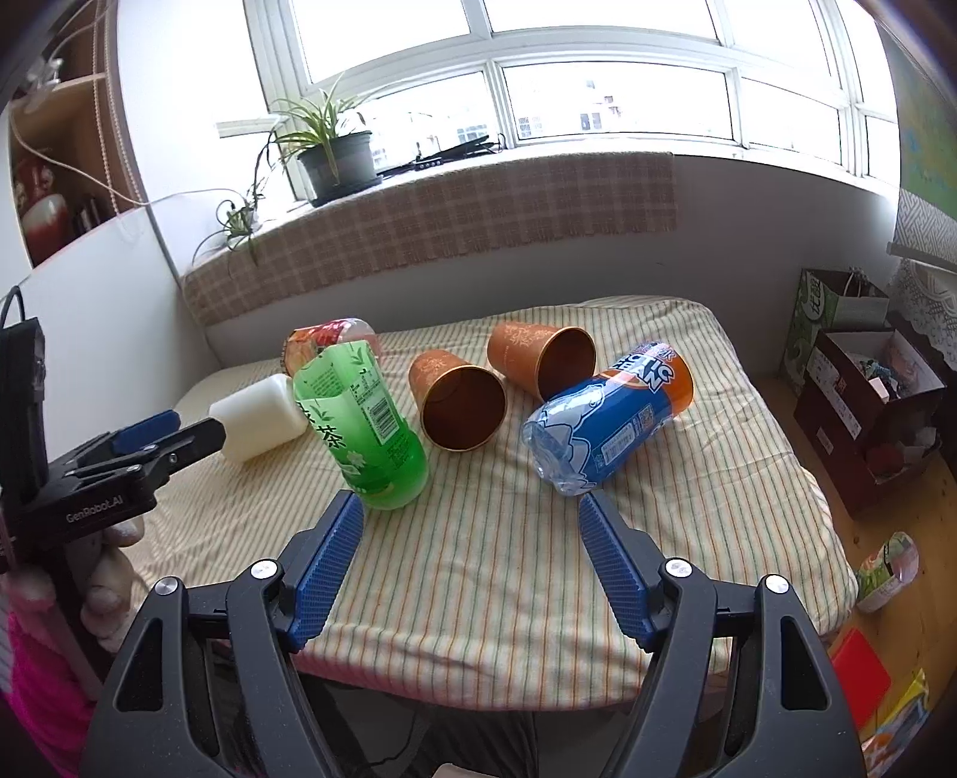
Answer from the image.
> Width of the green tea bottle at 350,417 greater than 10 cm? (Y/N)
N
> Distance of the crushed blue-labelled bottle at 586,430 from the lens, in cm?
21.3 cm
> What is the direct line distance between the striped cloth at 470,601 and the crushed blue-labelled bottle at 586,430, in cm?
12.7 cm
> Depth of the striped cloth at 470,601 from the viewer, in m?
0.205 m
